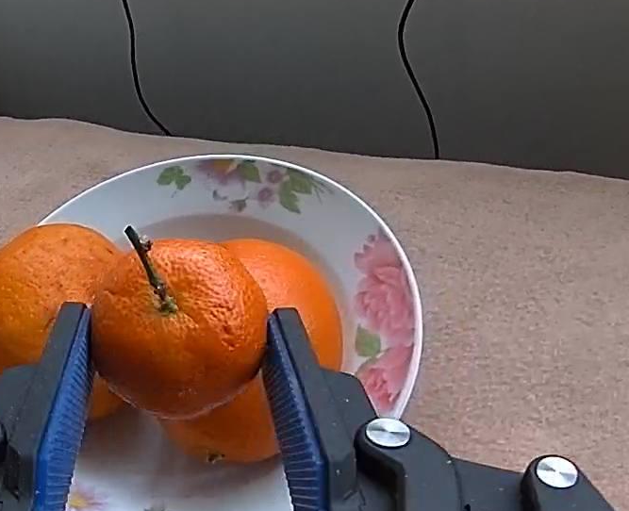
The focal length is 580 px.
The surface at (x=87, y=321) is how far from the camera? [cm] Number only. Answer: 10.8
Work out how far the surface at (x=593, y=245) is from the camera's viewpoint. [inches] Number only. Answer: 10.1
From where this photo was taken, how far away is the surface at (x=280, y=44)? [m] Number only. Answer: 0.417
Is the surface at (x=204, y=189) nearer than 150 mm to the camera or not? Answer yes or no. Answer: No.
